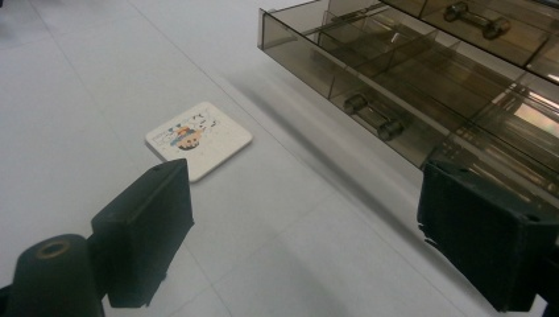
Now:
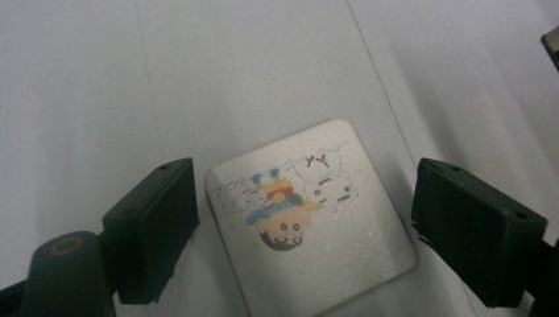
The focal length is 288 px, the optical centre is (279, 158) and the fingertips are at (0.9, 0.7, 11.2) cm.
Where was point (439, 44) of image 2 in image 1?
[243, 70]
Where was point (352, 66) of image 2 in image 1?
[204, 84]
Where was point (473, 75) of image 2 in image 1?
[261, 76]
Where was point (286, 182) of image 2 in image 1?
[185, 127]
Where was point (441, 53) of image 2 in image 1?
[245, 73]
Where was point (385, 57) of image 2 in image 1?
[220, 79]
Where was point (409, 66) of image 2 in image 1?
[232, 80]
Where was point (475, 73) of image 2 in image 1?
[262, 75]
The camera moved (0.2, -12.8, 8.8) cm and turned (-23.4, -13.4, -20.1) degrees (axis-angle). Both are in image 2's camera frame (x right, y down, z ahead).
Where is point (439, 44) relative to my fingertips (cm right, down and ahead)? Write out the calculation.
Same point in image 1: (243, 70)
Lens distortion: small
With the camera's turn undone = (243, 70) rotated by (23.4, 13.4, 20.1) degrees = (376, -84)
Shift in y = -84 − 44 = -128 px
Pixels from centre = -84 − 158 = -242 px
Depth = (focal length × move down − pixels from centre × move ahead) / shift = (288 × (-12.8) − (-242) × 8.8) / (-128) = (-3686.4 − (-2129.6)) / (-128) = -1556.8 / (-128) = 12.2 cm
Right of the camera = (x − centre x) × depth / focal length = (439 − 279) × 12.2 / 288 = 6.8 cm
Down from the camera = (y − centre y) × depth / focal length = (44 − 158) × 12.2 / 288 = -4.8 cm
From the fingertips = (right, down, depth) − fingertips = (6.8, -4.8, 12.2) − (0.9, 0.7, 11.2) = (5.9, -5.5, 1.0) cm
Between the fingers? no
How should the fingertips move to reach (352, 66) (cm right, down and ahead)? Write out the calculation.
Same point in image 1: (204, 84)
Lens distortion: small
With the camera's turn undone = (204, 84) rotated by (23.4, 13.4, 20.1) degrees = (323, -75)
Shift in y = -75 − 66 = -141 px
Pixels from centre = -75 − 158 = -233 px
Depth = (focal length × move down − pixels from centre × move ahead) / shift = (288 × (-12.8) − (-233) × 8.8) / (-141) = (-3686.4 − (-2050.4)) / (-141) = -1636 / (-141) = 11.6 cm
Right of the camera = (x − centre x) × depth / focal length = (352 − 279) × 11.6 / 288 = 2.9 cm
Down from the camera = (y − centre y) × depth / focal length = (66 − 158) × 11.6 / 288 = -3.7 cm
From the fingertips = (right, down, depth) − fingertips = (2.9, -3.7, 11.6) − (0.9, 0.7, 11.2) = (2.0, -4.4, 0.4) cm
Between the fingers? no
